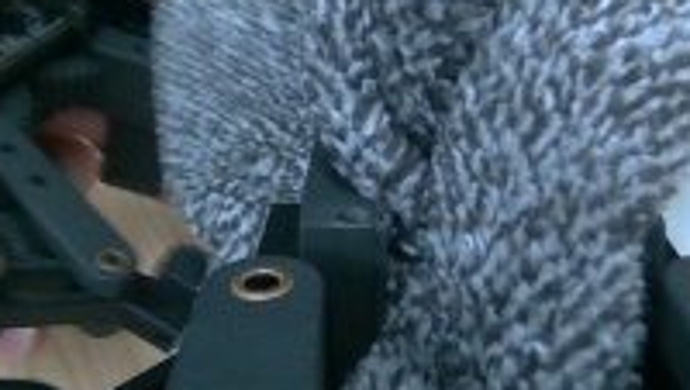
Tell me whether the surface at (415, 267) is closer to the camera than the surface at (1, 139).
Yes.

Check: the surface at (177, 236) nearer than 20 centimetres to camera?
No.

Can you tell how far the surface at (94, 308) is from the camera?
Estimated at 15.1 centimetres.

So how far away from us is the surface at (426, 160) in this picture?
It's roughly 8.3 centimetres from the lens.

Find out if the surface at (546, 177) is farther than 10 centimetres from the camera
No.

